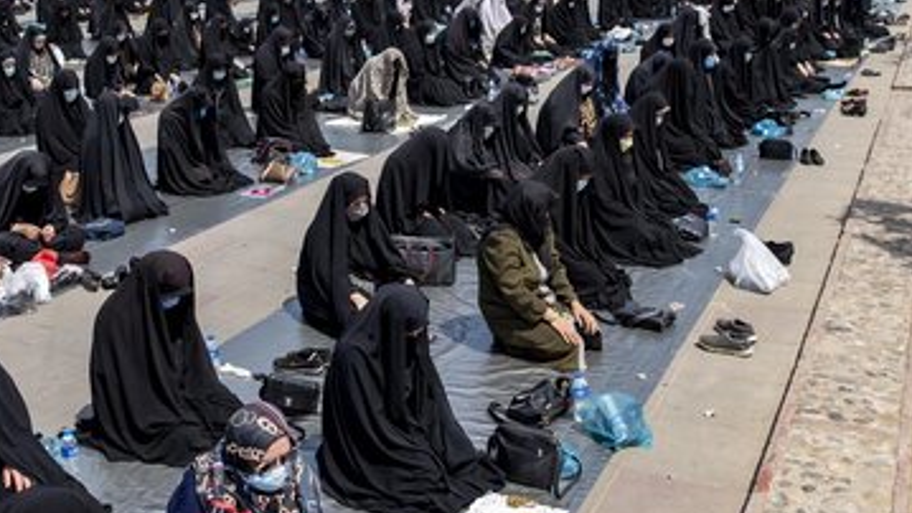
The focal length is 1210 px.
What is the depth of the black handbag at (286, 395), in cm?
732.8
